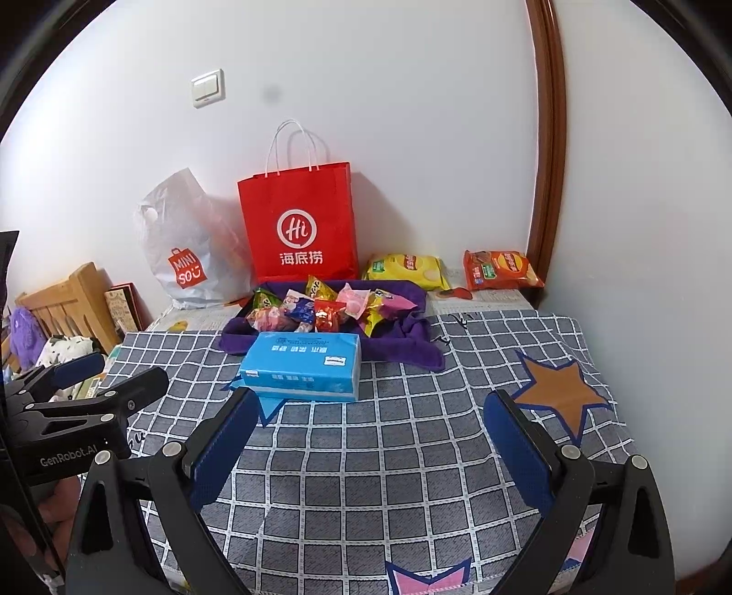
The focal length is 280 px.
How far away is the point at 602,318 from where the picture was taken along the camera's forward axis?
42.5cm

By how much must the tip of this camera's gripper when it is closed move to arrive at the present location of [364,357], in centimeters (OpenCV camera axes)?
(-1.1, 3.2, 29.9)

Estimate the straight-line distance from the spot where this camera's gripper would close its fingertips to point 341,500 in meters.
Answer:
0.20

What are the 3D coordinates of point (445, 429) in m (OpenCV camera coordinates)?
(0.091, 0.143, 0.316)

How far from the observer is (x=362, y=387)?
38.6cm

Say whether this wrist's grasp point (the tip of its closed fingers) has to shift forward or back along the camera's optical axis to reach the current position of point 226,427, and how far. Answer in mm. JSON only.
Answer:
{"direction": "back", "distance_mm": 49}

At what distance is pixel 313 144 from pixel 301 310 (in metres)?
0.37

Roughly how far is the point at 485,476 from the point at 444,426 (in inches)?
3.41

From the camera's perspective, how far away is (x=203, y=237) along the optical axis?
1.656 feet

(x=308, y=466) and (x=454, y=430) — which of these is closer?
(x=308, y=466)

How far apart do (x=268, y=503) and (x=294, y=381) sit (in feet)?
0.52

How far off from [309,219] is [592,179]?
597mm

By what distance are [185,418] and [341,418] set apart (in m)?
0.23

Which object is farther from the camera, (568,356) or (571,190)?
(571,190)

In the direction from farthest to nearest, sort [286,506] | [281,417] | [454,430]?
1. [281,417]
2. [454,430]
3. [286,506]

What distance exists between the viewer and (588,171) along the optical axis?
404 mm

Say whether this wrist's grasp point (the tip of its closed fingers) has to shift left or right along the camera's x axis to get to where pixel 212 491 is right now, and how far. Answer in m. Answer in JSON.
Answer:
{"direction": "left", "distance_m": 0.050}

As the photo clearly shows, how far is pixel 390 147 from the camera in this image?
1.785 ft

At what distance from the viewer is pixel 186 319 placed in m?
0.56

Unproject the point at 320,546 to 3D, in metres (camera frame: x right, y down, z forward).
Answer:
(-0.050, 0.227, 0.201)

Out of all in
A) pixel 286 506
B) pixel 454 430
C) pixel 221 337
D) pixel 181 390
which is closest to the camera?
pixel 286 506

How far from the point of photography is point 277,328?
44.8 cm

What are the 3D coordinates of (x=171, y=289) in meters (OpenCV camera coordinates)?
(-0.486, -0.056, 0.561)

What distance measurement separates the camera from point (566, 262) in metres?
0.55

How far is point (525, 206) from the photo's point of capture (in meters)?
0.61

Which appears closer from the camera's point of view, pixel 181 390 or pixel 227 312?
pixel 181 390

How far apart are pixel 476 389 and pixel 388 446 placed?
0.15 m
